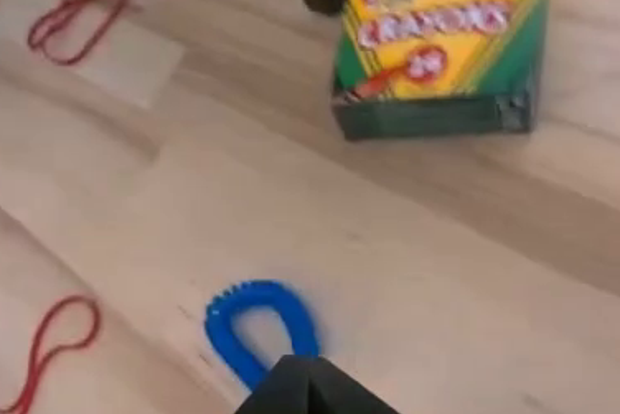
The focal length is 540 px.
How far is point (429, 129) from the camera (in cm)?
20.7
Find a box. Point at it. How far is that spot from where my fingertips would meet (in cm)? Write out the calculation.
Where the fingertips would meet: at (312, 376), depth: about 10.9 cm
Box: at (439, 58), depth: about 19.0 cm
Ahead = object depth - fingertip depth = 19.0 - 10.9 = 8.1 cm
Right of the fingertips: about 5.3 cm
Down from the fingertips: about -9.9 cm
Total distance = sqrt(ahead^2 + right^2 + down^2) = sqrt(8.1^2 + 5.3^2 + (-9.9)^2) = 13.8 cm
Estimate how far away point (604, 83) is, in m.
0.190
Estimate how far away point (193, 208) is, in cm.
25.7
